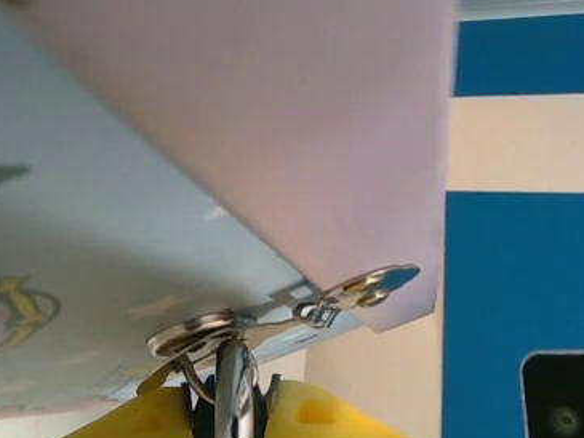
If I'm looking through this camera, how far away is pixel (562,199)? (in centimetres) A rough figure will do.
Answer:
Estimated at 66 centimetres.
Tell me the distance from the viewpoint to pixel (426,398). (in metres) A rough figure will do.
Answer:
Depth: 0.63 metres.
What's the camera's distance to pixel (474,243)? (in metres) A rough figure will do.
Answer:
Its depth is about 0.67 metres.
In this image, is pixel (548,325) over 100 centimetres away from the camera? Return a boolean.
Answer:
False
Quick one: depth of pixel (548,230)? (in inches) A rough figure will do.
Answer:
I'd estimate 26 inches.
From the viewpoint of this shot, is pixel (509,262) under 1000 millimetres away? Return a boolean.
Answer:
True
